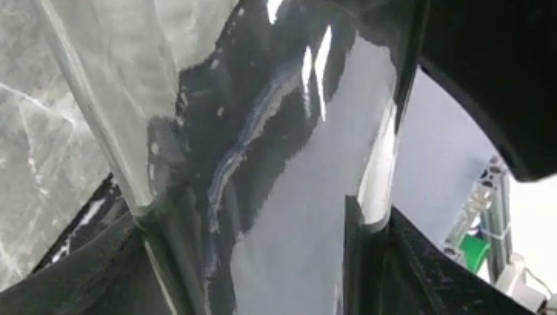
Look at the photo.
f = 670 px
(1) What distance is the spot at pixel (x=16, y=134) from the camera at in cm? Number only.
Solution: 26.4
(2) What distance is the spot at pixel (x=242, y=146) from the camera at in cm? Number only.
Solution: 12.1
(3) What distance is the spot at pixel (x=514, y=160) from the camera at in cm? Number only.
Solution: 15.7
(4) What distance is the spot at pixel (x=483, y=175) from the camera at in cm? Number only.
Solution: 81.1
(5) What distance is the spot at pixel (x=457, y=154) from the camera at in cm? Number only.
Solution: 70.0
